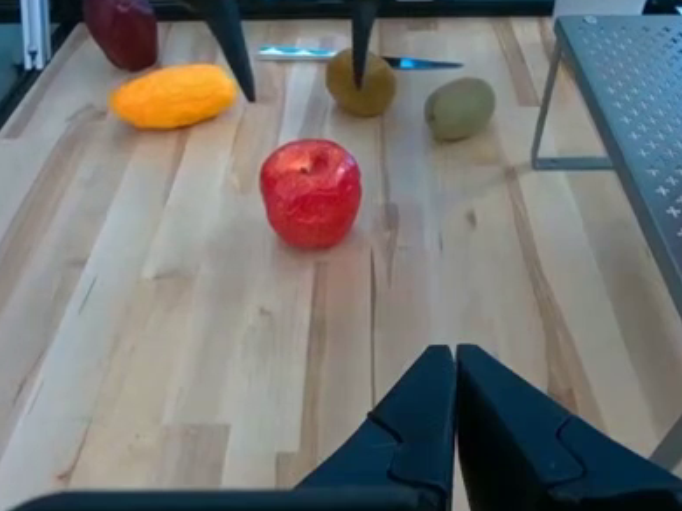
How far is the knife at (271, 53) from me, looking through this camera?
0.636 metres
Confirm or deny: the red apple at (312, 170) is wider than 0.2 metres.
no
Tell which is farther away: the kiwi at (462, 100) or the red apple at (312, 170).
the kiwi
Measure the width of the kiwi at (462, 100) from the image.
0.069 metres
